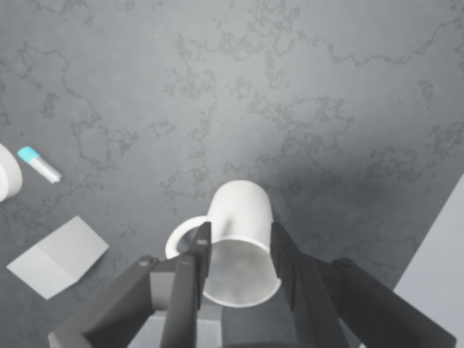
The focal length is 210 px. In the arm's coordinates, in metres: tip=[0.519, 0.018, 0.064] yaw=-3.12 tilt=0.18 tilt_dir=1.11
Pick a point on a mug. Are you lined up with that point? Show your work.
Mug: pixel (237, 259)
Spot straight below the gripper: (246, 162)
Offset right in the image ≈ -0.005 m
Offset up in the image ≈ -0.093 m
Image right, in the arm's axes = (cos(yaw), sin(yaw)) = (cos(-3.12), sin(-3.12)) = (-1.000, -0.022)
Image up, in the arm's axes = (-sin(yaw), cos(yaw)) = (0.022, -1.000)
Move = offset right · image right + offset up · image up = -0.005 · (-1.000, -0.022) + (-0.093) · (0.022, -1.000) = (0.003, 0.093) m
New position = tip + move = (0.519, 0.018) + (0.003, 0.093) = (0.522, 0.111) m
Length of the move = √(0.003² + 0.093²) = 0.093 m
Lined up (within 0.02 m)? 0.093 ≥ 0.02, so no
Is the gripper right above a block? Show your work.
Block: pixel (59, 258)
Spot straight below the gripper: (246, 162)
Offset right in the image ≈ -0.213 m
Offset up in the image ≈ -0.110 m
Image right, in the arm's axes = (cos(yaw), sin(yaw)) = (cos(-3.12), sin(-3.12)) = (-1.000, -0.022)
Image up, in the arm's axes = (-sin(yaw), cos(yaw)) = (0.022, -1.000)
Move = offset right · image right + offset up · image up = -0.213 · (-1.000, -0.022) + (-0.110) · (0.022, -1.000) = (0.211, 0.115) m
New position = tip + move = (0.519, 0.018) + (0.211, 0.115) = (0.730, 0.133) m
Length of the move = √(0.211² + 0.115²) = 0.240 m
Lined up (within 0.02 m)? 0.240 ≥ 0.02, so no
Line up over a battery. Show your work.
Battery: pixel (40, 164)
Spot straight below the gripper: (246, 162)
Offset right in the image ≈ -0.247 m
Offset up in the image ≈ -0.011 m
Image right, in the arm's axes = (cos(yaw), sin(yaw)) = (cos(-3.12), sin(-3.12)) = (-1.000, -0.022)
Image up, in the arm's axes = (-sin(yaw), cos(yaw)) = (0.022, -1.000)
Move = offset right · image right + offset up · image up = -0.247 · (-1.000, -0.022) + (-0.011) · (0.022, -1.000) = (0.247, 0.016) m
New position = tip + move = (0.519, 0.018) + (0.247, 0.016) = (0.766, 0.034) m
Length of the move = √(0.247² + 0.016²) = 0.248 m
Lined up already (within 0.02 m)? 0.248 ≥ 0.02, so no
